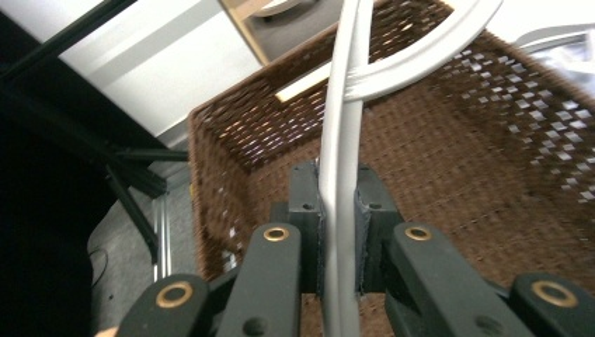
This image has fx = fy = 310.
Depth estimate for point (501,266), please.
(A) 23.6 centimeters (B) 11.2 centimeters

A

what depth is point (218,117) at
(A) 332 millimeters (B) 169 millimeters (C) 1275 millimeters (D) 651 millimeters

A

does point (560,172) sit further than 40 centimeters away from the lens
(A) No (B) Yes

A

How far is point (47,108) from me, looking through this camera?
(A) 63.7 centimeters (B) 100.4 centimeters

B

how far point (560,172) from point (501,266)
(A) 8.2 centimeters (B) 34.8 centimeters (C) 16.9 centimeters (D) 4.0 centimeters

A

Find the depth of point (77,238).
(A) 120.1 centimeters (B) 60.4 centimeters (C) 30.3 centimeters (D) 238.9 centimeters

A

